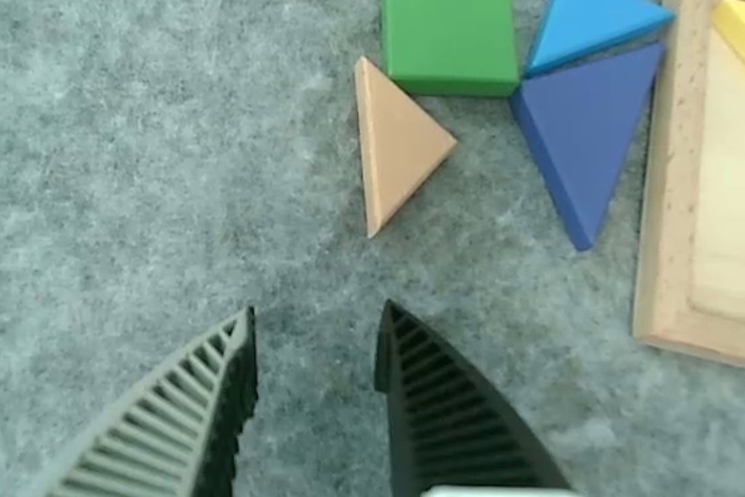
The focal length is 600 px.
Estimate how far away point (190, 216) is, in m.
0.153
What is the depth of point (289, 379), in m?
0.146
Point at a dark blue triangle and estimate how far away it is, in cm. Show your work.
Pixel: (578, 113)
Endpoints: (511, 107), (628, 149)
Apparent size = √((628 - 511)² + (149 - 107)²) = 124 px
Real size ≈ 3.2 cm
Distance = focal length × real size / apparent size = 600 × 3.2 / 124 = 15.5 cm
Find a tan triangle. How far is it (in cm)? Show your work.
Pixel: (405, 144)
Endpoints: (362, 147), (455, 140)
Apparent size = √((455 - 362)² + (147 - 140)²) = 93 px
Real size ≈ 2.4 cm
Distance = focal length × real size / apparent size = 600 × 2.4 / 93 = 15.5 cm
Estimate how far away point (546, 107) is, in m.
0.161
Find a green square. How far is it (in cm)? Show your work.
Pixel: (447, 15)
Endpoints: (383, 31), (514, 31)
Apparent size = 514 - 383 = 131 px
Real size ≈ 3.5 cm
Distance = focal length × real size / apparent size = 600 × 3.5 / 131 = 16.0 cm
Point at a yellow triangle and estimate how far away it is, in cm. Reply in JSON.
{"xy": [732, 16], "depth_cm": 17.6}
